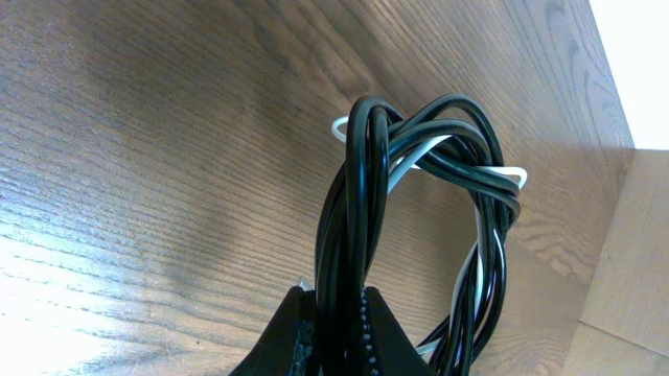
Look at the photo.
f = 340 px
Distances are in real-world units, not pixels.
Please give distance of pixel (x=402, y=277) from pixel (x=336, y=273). 25.3 centimeters
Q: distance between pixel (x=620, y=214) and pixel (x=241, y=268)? 87.5 centimeters
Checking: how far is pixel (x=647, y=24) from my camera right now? 48.2 centimeters
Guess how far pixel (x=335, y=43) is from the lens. 22.9 centimeters
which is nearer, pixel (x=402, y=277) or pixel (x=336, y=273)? pixel (x=336, y=273)
